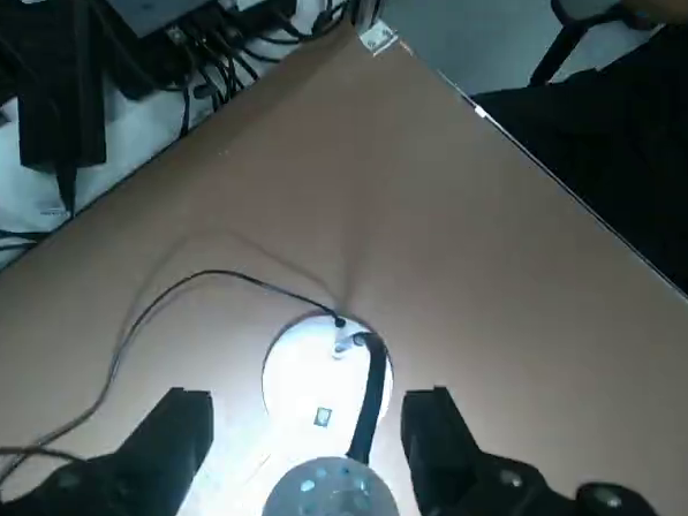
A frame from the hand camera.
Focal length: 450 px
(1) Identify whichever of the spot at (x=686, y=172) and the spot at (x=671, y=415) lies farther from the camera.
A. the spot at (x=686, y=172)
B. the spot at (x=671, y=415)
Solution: A. the spot at (x=686, y=172)
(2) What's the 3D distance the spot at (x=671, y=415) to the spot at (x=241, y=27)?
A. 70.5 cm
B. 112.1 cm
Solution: A. 70.5 cm
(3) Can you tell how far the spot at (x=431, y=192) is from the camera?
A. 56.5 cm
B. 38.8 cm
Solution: A. 56.5 cm
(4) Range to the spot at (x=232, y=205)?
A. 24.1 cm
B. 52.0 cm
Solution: B. 52.0 cm
